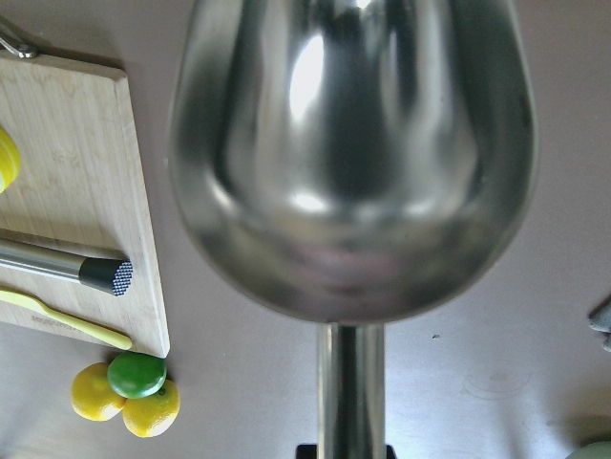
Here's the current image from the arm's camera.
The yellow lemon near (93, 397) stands 0.06 m high.
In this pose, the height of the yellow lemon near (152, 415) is 0.06 m.
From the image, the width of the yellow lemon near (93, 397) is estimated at 0.05 m.
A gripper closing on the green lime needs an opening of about 0.07 m.
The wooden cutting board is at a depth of 0.35 m.
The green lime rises 0.05 m from the table.
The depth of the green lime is 0.49 m.
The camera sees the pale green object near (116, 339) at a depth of 0.48 m.
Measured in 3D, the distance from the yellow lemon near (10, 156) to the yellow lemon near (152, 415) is 0.34 m.
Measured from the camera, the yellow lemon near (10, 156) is 0.33 m away.
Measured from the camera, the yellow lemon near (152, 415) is 0.52 m away.
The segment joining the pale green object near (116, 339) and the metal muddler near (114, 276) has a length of 0.13 m.
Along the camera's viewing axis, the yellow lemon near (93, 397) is 0.52 m out.
